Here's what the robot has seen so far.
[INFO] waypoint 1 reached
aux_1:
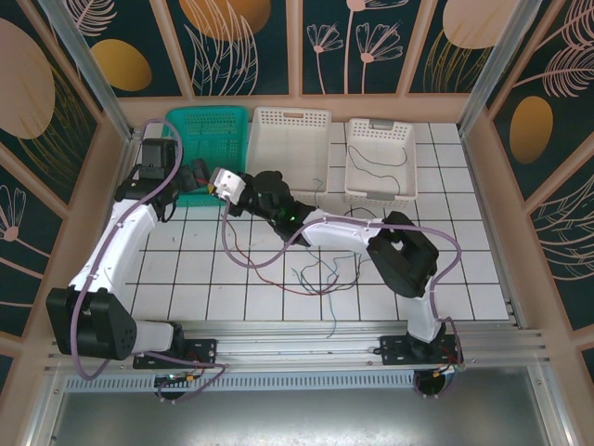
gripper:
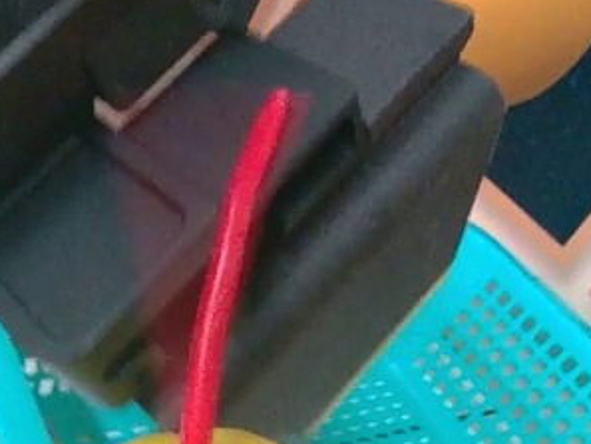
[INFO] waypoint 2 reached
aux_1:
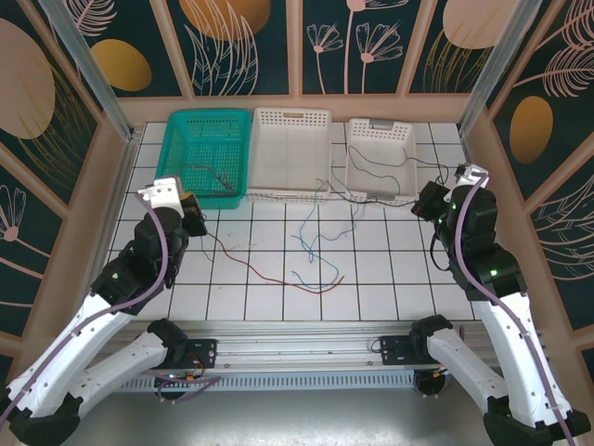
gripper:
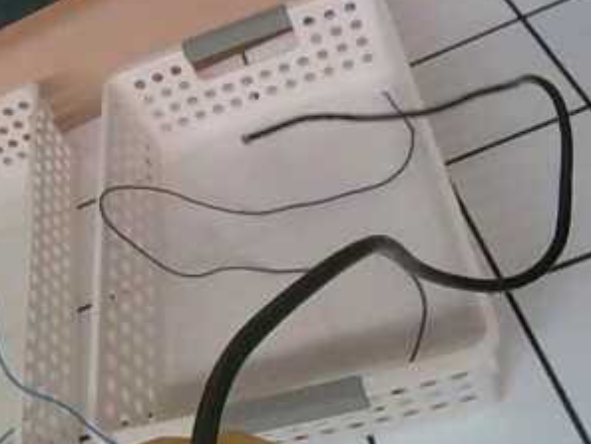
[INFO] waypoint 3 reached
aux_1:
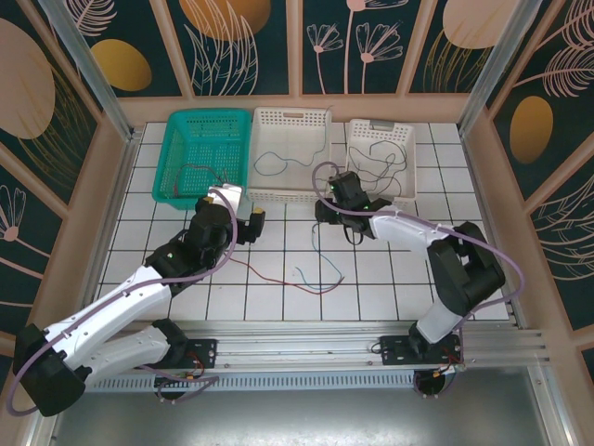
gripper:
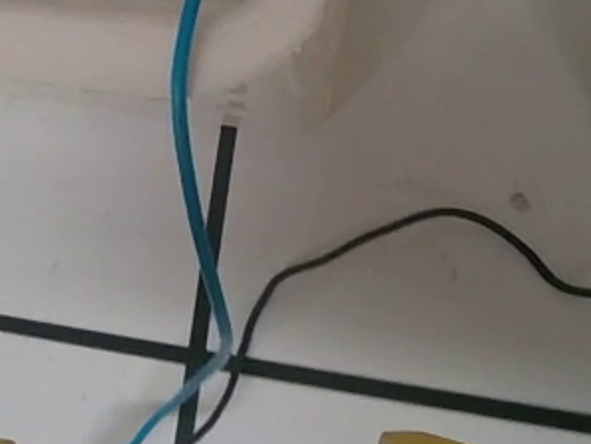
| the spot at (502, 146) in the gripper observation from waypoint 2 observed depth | 52.9 cm |
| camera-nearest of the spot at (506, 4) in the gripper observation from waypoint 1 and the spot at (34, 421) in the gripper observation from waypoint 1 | The spot at (34, 421) in the gripper observation from waypoint 1 |
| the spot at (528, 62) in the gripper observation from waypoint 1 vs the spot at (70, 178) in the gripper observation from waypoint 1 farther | The spot at (528, 62) in the gripper observation from waypoint 1 |
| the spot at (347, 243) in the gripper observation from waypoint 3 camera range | 17.0 cm |
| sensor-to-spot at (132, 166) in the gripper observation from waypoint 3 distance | 17.9 cm |
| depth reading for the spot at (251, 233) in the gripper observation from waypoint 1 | 8.4 cm |
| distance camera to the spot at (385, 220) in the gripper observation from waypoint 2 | 51.8 cm |
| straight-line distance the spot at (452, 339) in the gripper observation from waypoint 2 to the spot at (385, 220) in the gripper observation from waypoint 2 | 9.5 cm |
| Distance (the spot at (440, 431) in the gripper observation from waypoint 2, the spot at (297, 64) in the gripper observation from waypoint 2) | 27.6 cm |
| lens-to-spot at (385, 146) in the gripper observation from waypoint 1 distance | 9.3 cm |
